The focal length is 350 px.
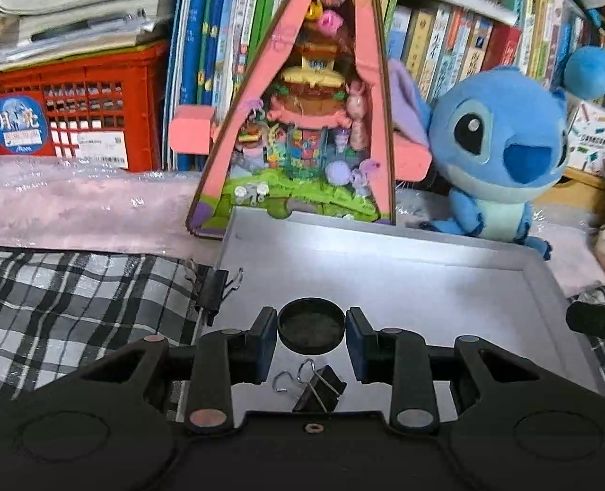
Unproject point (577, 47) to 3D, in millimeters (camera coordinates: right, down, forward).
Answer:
(377, -269, 315)

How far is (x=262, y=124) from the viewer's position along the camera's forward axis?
25.7cm

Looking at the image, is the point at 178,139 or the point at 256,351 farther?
the point at 178,139

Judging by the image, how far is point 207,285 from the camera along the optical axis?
0.700ft

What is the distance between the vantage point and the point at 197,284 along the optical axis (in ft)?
0.827

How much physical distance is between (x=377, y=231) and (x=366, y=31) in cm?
16.0

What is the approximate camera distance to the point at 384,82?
0.209 meters

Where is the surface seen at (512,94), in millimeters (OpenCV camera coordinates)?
(173, -123, 235)

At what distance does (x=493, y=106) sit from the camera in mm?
239

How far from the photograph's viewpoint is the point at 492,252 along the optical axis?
299mm

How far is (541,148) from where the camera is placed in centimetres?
23.1

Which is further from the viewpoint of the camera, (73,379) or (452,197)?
(452,197)

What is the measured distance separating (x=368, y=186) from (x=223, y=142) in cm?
12.1

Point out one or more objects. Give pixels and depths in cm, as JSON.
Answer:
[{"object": "checked cloth", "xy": [56, 311], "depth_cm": 20.5}, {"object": "round black lid", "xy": [311, 332], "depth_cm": 16.2}, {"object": "black binder clip", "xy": [320, 389], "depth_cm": 19.3}, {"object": "white tray", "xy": [410, 259], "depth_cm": 30.0}, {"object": "pink triangular toy house", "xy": [311, 122], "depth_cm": 25.3}, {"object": "red crate", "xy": [65, 117], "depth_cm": 29.6}]

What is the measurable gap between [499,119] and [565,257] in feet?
0.796

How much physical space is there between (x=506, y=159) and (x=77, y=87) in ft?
1.330

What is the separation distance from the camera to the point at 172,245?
10.89 inches

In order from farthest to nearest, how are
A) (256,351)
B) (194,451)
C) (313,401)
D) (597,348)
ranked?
(597,348) → (313,401) → (256,351) → (194,451)
